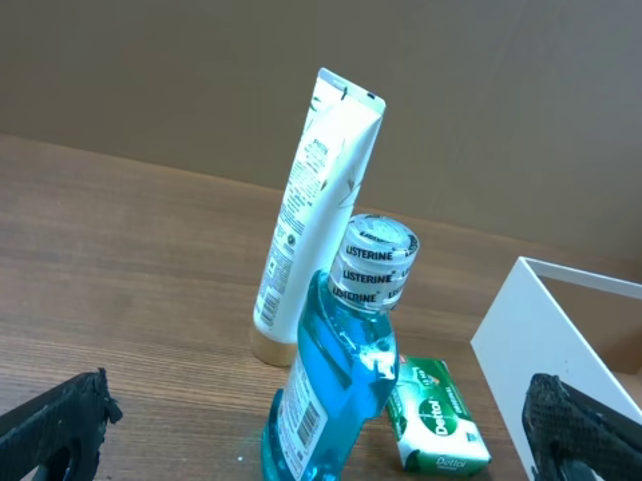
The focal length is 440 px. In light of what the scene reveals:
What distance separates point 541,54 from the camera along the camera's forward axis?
540 millimetres

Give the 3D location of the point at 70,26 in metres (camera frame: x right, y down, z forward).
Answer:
(-0.288, -0.247, 0.492)

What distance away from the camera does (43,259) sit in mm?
372

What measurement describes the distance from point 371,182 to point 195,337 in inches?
14.39

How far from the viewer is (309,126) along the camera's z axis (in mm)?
285

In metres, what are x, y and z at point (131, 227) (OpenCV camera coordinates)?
(-0.196, -0.013, 0.447)

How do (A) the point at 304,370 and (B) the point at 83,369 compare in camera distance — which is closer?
(A) the point at 304,370

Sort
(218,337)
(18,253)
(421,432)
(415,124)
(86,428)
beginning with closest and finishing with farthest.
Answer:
(86,428) < (421,432) < (218,337) < (18,253) < (415,124)

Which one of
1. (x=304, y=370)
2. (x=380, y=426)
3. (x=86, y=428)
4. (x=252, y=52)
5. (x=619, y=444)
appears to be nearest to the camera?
(x=619, y=444)

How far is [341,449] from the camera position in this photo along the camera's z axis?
8.00 inches

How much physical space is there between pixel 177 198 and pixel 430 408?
14.82 inches

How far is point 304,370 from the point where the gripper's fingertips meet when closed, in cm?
11.5

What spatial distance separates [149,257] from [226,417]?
0.191m

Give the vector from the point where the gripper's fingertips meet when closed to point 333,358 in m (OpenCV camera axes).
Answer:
(0.007, 0.017, 0.093)

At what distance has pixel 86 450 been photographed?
0.286ft

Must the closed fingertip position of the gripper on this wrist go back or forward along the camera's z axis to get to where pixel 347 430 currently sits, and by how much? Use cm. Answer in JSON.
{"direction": "forward", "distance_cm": 10.0}

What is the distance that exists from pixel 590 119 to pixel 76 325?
0.658 m

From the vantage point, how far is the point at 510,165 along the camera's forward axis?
0.624 metres

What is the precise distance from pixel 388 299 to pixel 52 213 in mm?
395

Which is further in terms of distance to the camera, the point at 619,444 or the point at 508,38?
the point at 508,38

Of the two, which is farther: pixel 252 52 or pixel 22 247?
pixel 252 52

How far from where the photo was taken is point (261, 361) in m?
0.336

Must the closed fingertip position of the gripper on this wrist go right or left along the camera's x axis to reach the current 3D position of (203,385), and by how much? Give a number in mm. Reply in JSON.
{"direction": "left", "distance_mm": 80}

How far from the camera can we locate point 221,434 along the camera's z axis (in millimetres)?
274

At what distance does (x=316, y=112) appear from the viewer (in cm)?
28.1

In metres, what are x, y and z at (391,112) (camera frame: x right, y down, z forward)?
(0.092, -0.167, 0.569)

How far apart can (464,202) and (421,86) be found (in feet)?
0.630
